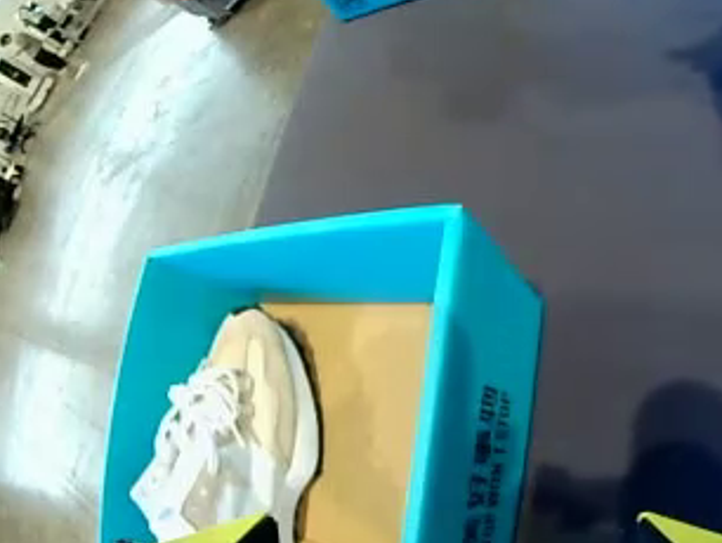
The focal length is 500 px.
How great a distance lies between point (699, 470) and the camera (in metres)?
0.237

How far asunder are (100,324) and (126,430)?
248.3cm

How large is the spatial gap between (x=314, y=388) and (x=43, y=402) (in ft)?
10.739

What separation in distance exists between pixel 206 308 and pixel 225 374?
84mm

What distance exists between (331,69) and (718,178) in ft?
1.552

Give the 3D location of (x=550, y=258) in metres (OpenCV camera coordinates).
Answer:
(0.139, -0.011, 0.350)

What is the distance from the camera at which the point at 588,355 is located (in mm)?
309

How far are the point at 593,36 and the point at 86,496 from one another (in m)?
2.771

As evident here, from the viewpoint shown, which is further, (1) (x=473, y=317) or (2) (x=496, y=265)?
(2) (x=496, y=265)

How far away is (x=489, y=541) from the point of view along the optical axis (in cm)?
25.5

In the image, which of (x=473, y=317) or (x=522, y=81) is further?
(x=522, y=81)

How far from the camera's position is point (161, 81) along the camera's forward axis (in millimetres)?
3330

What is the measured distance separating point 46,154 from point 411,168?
623.1 cm

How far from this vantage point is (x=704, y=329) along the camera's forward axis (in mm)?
267

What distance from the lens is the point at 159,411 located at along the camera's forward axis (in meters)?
0.398

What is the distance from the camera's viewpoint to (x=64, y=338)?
280.8cm

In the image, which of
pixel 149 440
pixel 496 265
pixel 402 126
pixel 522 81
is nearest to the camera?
pixel 496 265

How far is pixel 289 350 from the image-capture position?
41.3 centimetres

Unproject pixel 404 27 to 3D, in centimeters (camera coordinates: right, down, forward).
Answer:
(4.1, -30.2, 56.3)

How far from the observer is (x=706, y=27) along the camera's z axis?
13.38 inches

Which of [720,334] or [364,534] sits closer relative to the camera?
[720,334]

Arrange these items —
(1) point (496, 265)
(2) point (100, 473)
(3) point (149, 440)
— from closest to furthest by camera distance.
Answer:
(1) point (496, 265)
(3) point (149, 440)
(2) point (100, 473)

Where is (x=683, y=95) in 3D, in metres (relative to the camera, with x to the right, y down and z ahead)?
(0.255, -0.156, 0.333)
